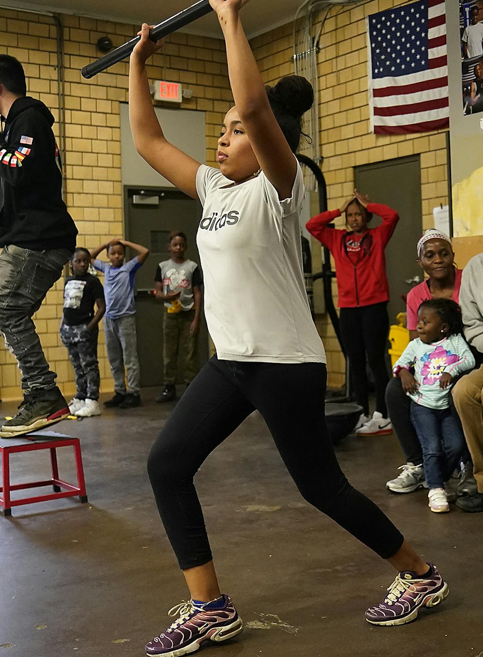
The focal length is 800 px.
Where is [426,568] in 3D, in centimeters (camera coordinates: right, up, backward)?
(58, -75, -252)

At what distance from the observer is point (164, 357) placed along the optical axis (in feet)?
28.2

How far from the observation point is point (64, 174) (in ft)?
29.6

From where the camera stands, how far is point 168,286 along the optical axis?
7.95m

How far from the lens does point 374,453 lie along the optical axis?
524 centimetres

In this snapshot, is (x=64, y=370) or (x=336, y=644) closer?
(x=336, y=644)

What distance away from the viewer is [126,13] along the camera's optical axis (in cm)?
919

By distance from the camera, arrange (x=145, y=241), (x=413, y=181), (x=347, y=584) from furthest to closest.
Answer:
1. (x=145, y=241)
2. (x=413, y=181)
3. (x=347, y=584)

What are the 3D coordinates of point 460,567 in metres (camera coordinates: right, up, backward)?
(0.82, -0.90, -3.03)

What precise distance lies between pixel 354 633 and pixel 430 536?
1075 mm

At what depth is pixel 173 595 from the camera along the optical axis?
9.40 feet

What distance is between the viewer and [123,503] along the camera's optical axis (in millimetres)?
4214

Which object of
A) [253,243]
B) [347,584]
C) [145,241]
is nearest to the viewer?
[253,243]

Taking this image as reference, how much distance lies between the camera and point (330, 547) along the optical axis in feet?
10.9

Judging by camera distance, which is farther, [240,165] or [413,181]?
[413,181]

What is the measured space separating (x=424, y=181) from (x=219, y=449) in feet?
12.3

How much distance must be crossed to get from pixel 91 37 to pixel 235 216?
25.7 ft

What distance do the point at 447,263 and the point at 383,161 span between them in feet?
13.6

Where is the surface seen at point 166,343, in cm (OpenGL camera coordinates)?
(-75, -15, -805)

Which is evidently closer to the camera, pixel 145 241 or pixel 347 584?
pixel 347 584

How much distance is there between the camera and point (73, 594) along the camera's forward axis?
2912mm

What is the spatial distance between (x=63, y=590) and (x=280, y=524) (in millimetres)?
1118

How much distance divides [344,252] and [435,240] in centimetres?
179
